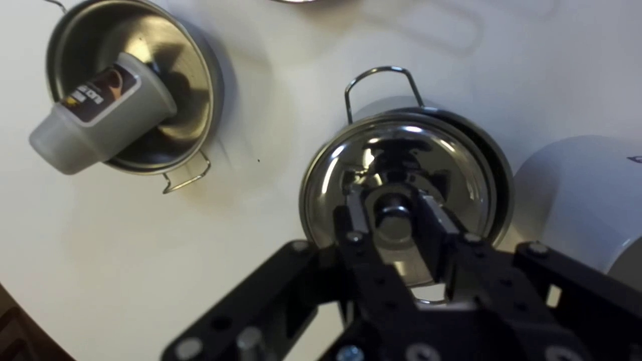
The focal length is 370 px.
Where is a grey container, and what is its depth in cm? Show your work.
Location: (118, 113)
Edge pixels: (46, 160), (157, 76)
Size in the image = √((157 - 46)² + (160 - 76)²) = 139 px
Real size ≈ 7.3 cm
Depth = focal length × real size / size in the image = 370 × 7.3 / 139 = 19.4 cm
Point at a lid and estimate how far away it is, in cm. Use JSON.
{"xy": [402, 155], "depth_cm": 17.7}
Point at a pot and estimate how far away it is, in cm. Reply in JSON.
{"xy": [503, 188], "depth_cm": 18.2}
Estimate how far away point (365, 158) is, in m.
0.180
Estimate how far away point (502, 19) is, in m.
0.207
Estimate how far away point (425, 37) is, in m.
0.215
